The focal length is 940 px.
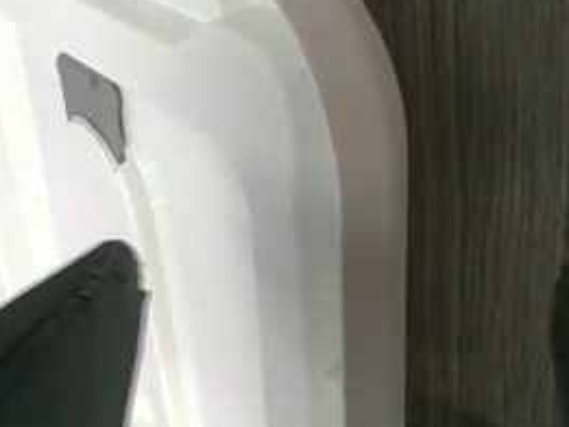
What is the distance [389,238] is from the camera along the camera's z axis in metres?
0.140

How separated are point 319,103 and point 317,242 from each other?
0.084ft

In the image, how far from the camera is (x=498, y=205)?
17.8 cm

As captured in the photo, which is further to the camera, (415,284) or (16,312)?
(415,284)

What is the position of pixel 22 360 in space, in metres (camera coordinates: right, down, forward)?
(-0.027, 0.015, 0.101)

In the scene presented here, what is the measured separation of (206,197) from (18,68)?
0.080 m

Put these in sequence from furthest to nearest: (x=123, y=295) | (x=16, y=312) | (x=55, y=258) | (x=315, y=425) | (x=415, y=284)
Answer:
(x=55, y=258) > (x=415, y=284) > (x=315, y=425) > (x=123, y=295) > (x=16, y=312)

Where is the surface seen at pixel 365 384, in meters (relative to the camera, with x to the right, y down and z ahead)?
(0.014, 0.028, 0.156)

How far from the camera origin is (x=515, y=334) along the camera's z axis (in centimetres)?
19.0

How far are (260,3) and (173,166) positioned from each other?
0.070m

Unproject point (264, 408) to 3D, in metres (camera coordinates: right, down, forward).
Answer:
(-0.004, 0.041, 0.200)

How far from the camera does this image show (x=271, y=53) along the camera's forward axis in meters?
0.137

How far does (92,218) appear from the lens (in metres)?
0.243

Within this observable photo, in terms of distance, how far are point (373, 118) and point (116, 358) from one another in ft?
0.162

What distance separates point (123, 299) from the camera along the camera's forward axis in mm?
139

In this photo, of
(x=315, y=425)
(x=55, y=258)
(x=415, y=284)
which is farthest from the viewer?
(x=55, y=258)

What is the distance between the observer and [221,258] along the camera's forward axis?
0.640ft

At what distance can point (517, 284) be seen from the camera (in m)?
0.184

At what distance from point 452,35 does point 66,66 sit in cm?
9.2

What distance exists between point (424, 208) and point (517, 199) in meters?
0.023

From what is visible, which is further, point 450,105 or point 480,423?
point 480,423

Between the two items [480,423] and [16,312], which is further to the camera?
[480,423]

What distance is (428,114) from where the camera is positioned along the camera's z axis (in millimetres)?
181
